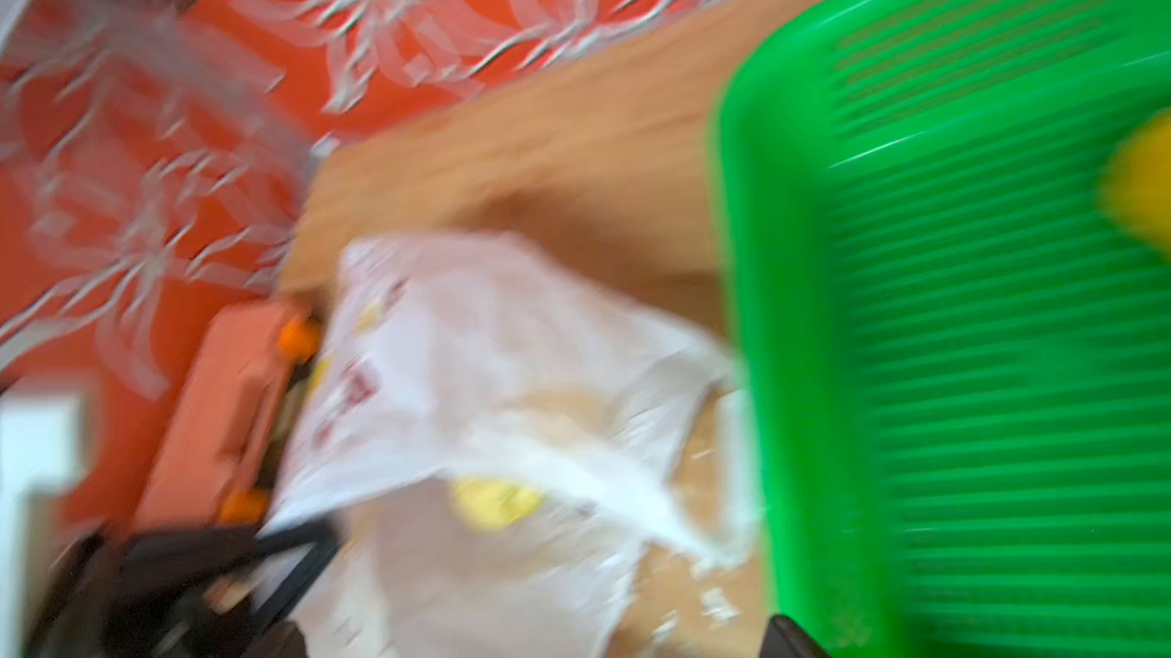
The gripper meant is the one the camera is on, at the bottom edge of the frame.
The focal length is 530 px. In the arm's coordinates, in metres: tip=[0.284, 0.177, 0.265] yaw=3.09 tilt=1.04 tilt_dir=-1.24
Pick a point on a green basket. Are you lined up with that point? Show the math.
Green basket: pixel (1032, 427)
Spot straight below the gripper: (790, 635)
Gap right in the image ~ 0.127 m
Gap up in the image ~ 0.085 m
Image right, in the arm's axes = (cos(yaw), sin(yaw)) = (cos(3.09), sin(3.09)) = (-0.999, 0.052)
Image up, in the arm's axes = (-sin(yaw), cos(yaw)) = (-0.052, -0.999)
Move = gap right * image right + gap up * image up = 0.127 * (-0.999, 0.052) + 0.085 * (-0.052, -0.999) = (-0.131, -0.078) m
Goal = tip + move = (0.284, 0.177) + (-0.131, -0.078) = (0.153, 0.099) m
Distance to move = sqrt((-0.131)**2 + (-0.078)**2) = 0.152 m
Lined up (within 0.02 m)? 0.152 >= 0.02, so no
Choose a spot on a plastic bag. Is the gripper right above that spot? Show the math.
Plastic bag: pixel (491, 368)
Spot straight below the gripper: (790, 635)
Gap right in the image ~ -0.099 m
Gap up in the image ~ 0.116 m
Image right, in the arm's axes = (cos(yaw), sin(yaw)) = (cos(3.09), sin(3.09)) = (-0.999, 0.052)
Image up, in the arm's axes = (-sin(yaw), cos(yaw)) = (-0.052, -0.999)
Move = gap right * image right + gap up * image up = -0.099 * (-0.999, 0.052) + 0.116 * (-0.052, -0.999) = (0.093, -0.121) m
Goal = tip + move = (0.284, 0.177) + (0.093, -0.121) = (0.377, 0.056) m
Distance to move = sqrt(0.093**2 + (-0.121)**2) = 0.153 m
Lined up (within 0.02 m)? 0.153 >= 0.02, so no
